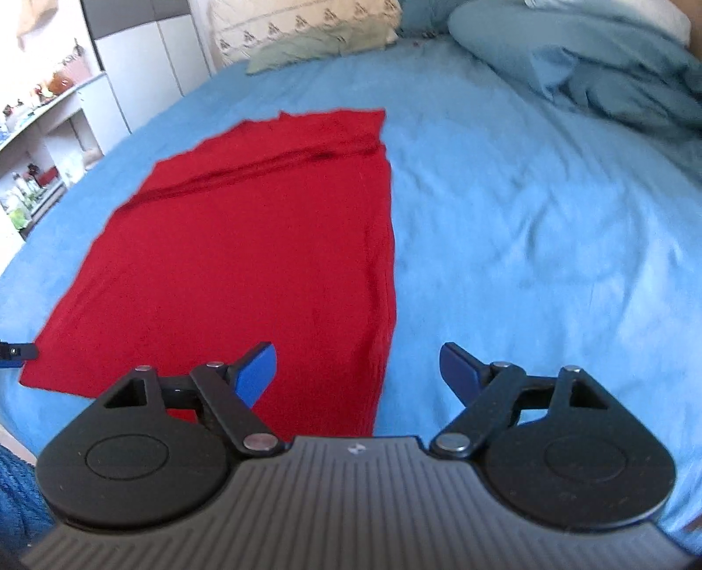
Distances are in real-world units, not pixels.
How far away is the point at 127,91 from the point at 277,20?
2.623 ft

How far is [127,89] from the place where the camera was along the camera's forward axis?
3.348 ft

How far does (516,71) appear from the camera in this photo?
474 millimetres

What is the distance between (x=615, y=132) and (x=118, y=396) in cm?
61.1

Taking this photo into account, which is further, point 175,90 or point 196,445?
point 175,90

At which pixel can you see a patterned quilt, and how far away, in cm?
[298, 26], 122.0 cm

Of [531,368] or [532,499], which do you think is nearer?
[532,499]

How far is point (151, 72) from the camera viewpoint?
3.849 feet

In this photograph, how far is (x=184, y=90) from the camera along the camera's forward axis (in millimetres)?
1439

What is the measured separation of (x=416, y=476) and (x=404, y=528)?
1.2 cm

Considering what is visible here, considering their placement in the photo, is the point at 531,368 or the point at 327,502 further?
the point at 531,368

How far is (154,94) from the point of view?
4.041 ft

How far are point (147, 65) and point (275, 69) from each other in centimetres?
78.2

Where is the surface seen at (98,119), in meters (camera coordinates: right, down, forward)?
(-1.026, -0.651, 0.870)

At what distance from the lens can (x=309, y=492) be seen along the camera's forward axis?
0.047m

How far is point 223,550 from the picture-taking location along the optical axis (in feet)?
0.108

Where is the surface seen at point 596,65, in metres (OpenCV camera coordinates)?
(0.423, -0.385, 0.358)

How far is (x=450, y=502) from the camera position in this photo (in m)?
0.044
